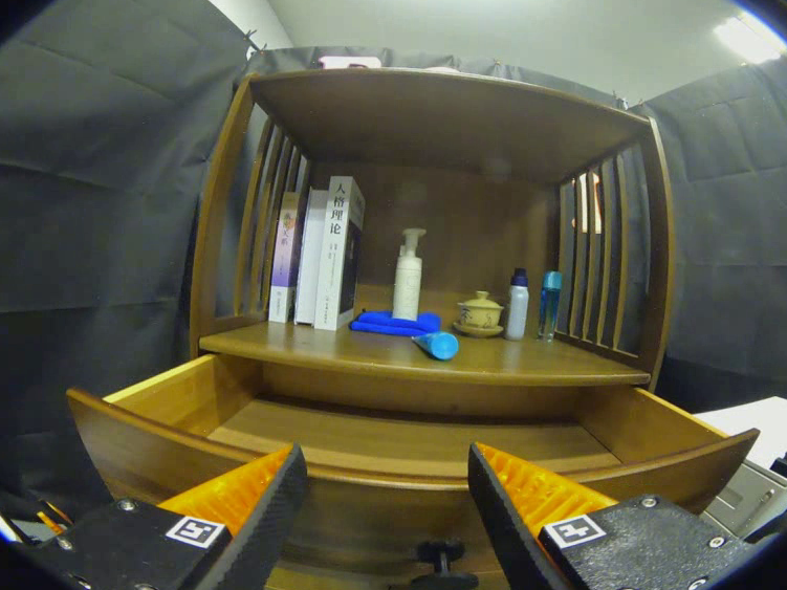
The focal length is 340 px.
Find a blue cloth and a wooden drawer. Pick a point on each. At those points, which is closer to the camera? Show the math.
Blue cloth: pixel (374, 320), depth ~ 53.2 cm
Wooden drawer: pixel (197, 419), depth ~ 29.8 cm
Comparison: 29.8 < 53.2
Closer to the camera: wooden drawer
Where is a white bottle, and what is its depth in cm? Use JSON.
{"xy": [407, 262], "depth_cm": 56.5}
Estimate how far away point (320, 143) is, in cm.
54.4
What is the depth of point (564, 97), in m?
0.302
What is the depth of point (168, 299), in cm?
82.6
